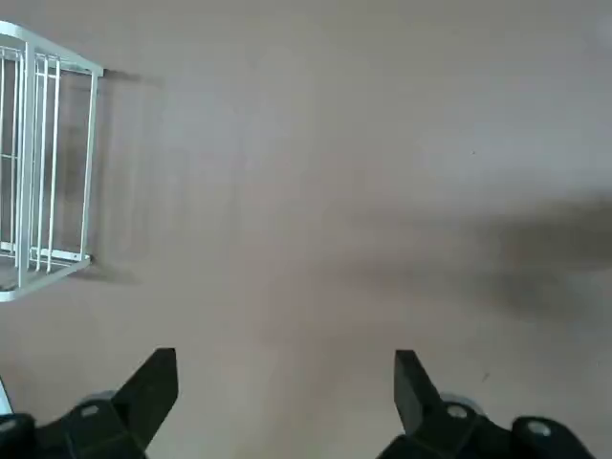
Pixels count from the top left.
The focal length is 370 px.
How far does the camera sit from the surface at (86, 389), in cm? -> 66.2 cm
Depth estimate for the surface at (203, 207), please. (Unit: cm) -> 60.8 cm
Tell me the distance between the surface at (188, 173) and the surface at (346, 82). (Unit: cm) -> 28.8 cm
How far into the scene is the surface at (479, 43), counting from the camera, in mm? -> 567 mm
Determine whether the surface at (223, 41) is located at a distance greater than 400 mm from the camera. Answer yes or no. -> Yes
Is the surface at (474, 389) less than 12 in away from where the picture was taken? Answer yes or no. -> No
